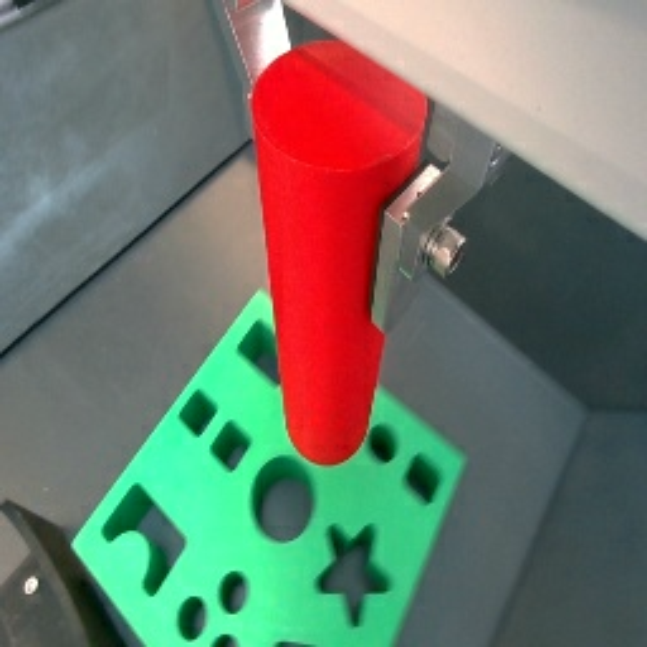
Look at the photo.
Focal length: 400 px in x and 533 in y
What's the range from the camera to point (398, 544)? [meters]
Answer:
Depth: 0.308 m.
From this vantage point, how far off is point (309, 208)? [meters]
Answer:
Roughly 0.113 m.
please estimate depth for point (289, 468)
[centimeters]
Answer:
Somewhere near 35.3 cm.
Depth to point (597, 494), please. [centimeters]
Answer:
That's 34.5 cm.
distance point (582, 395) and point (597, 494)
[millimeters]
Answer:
Just about 87 mm.
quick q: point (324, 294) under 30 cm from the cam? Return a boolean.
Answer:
True
